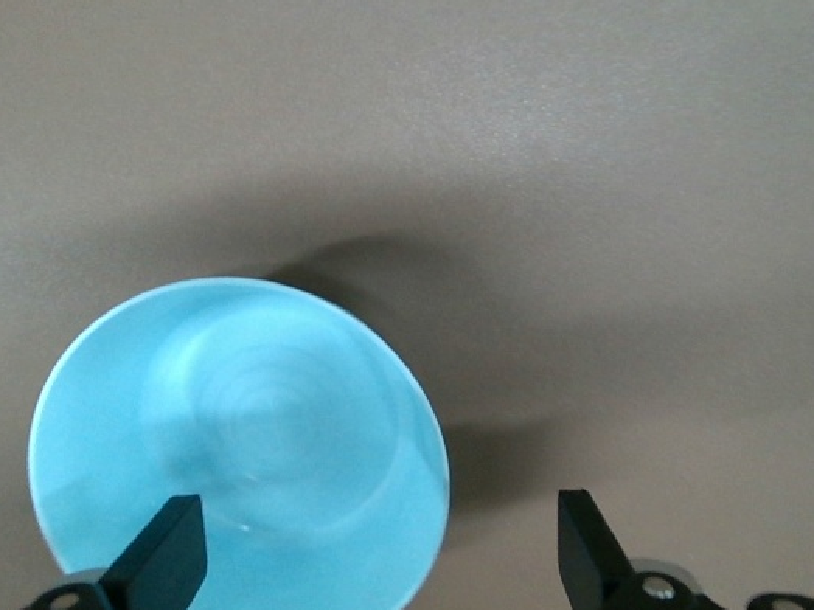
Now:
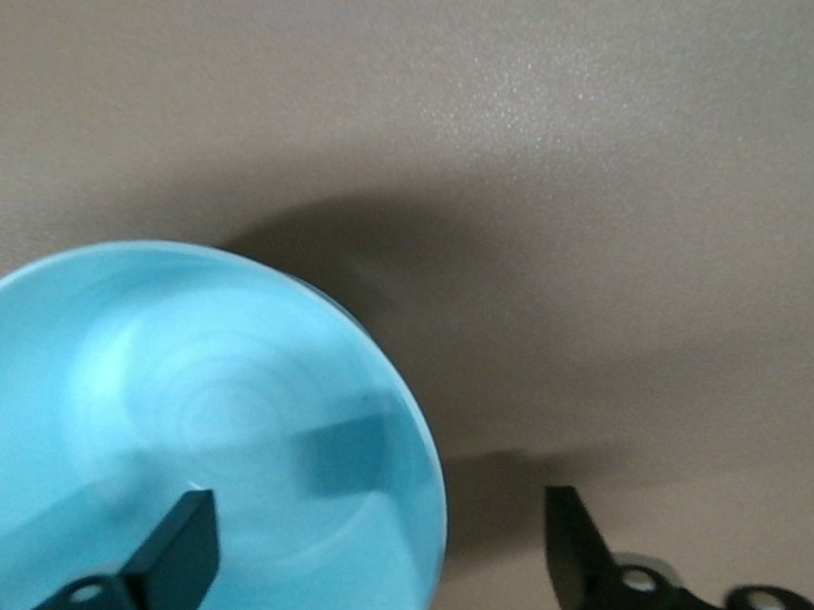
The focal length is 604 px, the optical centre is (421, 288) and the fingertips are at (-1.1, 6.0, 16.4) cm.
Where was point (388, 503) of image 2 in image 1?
[402, 479]
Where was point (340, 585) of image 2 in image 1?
[362, 549]
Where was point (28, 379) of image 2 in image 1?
[120, 382]
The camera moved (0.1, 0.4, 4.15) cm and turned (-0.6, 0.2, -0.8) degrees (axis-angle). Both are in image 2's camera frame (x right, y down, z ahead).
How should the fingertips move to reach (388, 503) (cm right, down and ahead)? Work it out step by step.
In image 1: (402, 479)
Lens distortion: small
Without the rotation = (402, 479) rotated by (0.6, -0.2, 0.8) degrees = (397, 472)
Shift in y = 472 − 503 = -31 px
Pixels from centre = 472 − 288 = 184 px
Depth = (focal length × move down − pixels from centre × move ahead) ÷ shift = (604 × 0.4 − 184 × 4.15) ÷ (-31) = (241.6 − 763.6) ÷ (-31) = -522 ÷ (-31) = 16.8 cm
Right of the camera = (x − centre x) × depth ÷ focal length = (388 − 421) × 16.8 ÷ 604 = -0.9 cm
Down from the camera = (y − centre y) × depth ÷ focal length = (503 − 288) × 16.8 ÷ 604 = 6.0 cm
Offset = (right, down, depth) − fingertips = (-0.9, 6.0, 16.8) − (-1.1, 6.0, 16.4) = (0.2, 0.0, 0.4) cm
Between the fingers? yes
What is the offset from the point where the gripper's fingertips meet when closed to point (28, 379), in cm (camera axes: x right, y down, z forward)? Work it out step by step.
In image 1: (120, 382)
Lens distortion: small
Without the rotation = (120, 382) rotated by (0.6, -0.2, 0.8) degrees = (117, 371)
Shift in x = 117 − 28 = 89 px
Pixels from centre = 117 − 421 = -304 px
Depth = (focal length × move right − pixels from centre × move ahead) ÷ shift = (604 × 0.1 − (-304) × 4.15) ÷ 89 = (60.4 − (-1261.6)) ÷ 89 = 1322 ÷ 89 = 14.9 cm
Right of the camera ≈ -9.9 cm
Down from the camera ≈ 2.3 cm
Offset = (right, down, depth) − fingertips = (-9.9, 2.3, 14.9) − (-1.1, 6.0, 16.4) = (-8.8, -3.7, -1.5) cm
Between the fingers? no
